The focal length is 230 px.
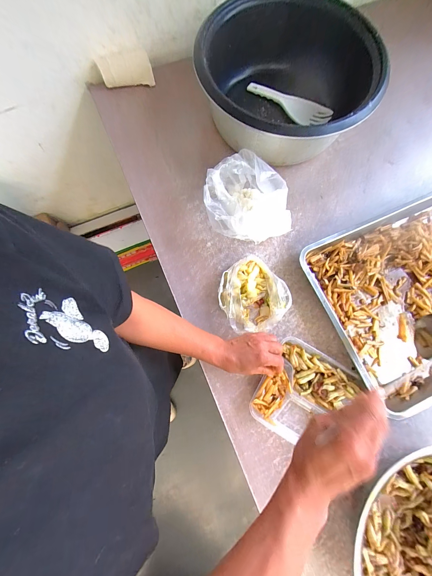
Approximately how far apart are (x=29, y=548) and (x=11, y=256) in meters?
0.189

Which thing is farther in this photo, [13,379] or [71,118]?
[71,118]

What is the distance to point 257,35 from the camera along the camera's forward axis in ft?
2.090

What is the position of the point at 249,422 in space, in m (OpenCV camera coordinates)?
(0.070, 0.281, 0.485)

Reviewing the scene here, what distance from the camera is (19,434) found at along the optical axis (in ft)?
0.470

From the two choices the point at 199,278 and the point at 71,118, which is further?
the point at 71,118

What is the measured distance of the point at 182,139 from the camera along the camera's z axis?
2.452 feet

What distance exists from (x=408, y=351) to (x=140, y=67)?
3.340ft

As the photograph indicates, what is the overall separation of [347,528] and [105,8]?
1231 mm

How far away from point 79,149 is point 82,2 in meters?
0.486

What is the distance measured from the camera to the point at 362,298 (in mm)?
554

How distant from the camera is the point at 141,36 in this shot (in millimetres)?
643

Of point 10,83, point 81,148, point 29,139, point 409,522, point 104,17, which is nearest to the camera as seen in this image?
point 409,522

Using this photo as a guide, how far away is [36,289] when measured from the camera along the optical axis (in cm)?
19.8

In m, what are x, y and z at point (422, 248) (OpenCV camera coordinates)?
(0.492, -0.094, 0.554)

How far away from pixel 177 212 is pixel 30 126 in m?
0.614

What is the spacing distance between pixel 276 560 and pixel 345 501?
342 millimetres

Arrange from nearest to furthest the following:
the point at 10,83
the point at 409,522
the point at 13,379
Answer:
the point at 13,379 < the point at 409,522 < the point at 10,83

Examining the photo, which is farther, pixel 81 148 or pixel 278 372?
pixel 81 148

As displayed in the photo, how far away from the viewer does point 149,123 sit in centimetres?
71.9

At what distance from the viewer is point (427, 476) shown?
428 millimetres

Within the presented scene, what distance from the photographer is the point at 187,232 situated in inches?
23.14

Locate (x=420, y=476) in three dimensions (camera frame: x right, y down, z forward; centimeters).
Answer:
(38.0, 35.0, 43.4)
